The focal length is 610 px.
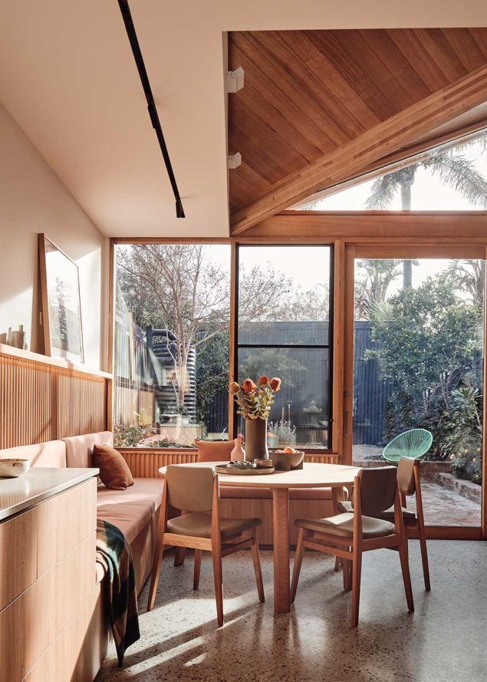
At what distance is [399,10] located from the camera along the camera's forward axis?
262 centimetres

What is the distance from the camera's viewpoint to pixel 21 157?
12.1 feet

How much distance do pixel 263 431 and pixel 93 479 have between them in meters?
2.01

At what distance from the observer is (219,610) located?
3229mm

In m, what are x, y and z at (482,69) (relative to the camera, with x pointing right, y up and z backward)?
(1.39, 1.58, -3.67)

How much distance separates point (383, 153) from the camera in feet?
15.1

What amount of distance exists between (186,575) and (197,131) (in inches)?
116

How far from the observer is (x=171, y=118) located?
3523 mm

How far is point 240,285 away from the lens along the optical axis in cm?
612

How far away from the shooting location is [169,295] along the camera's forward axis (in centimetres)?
612

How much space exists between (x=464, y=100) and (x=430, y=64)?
313 mm

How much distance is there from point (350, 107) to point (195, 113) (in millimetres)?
1324

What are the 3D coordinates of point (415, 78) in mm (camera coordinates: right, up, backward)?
(1067, 1629, -3910)

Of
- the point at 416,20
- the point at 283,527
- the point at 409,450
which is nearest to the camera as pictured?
the point at 416,20

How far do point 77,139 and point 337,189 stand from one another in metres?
2.96

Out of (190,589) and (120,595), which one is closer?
(120,595)

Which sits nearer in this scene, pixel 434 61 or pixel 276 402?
pixel 434 61

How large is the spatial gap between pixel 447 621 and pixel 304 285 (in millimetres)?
3449

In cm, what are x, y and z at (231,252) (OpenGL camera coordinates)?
(-12, 87, -610)

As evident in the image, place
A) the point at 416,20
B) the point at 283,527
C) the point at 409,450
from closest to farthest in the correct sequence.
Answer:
the point at 416,20 → the point at 283,527 → the point at 409,450

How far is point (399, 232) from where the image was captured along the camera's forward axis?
604cm

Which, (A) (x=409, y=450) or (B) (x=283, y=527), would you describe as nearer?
(B) (x=283, y=527)

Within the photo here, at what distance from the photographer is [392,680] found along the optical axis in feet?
8.78
